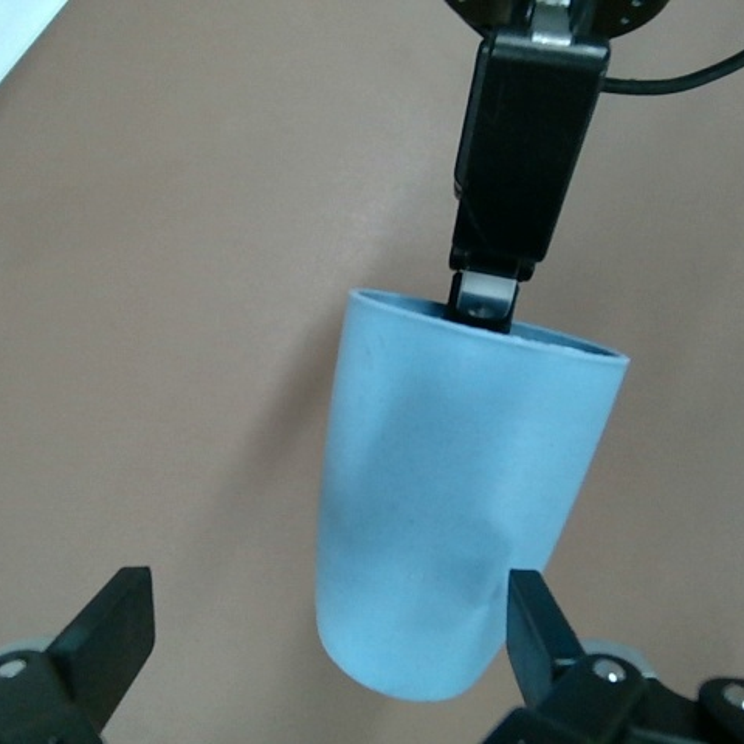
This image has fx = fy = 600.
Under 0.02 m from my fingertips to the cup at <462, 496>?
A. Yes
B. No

B

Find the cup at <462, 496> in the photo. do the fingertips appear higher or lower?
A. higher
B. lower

B

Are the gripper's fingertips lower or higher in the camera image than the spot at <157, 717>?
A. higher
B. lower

A

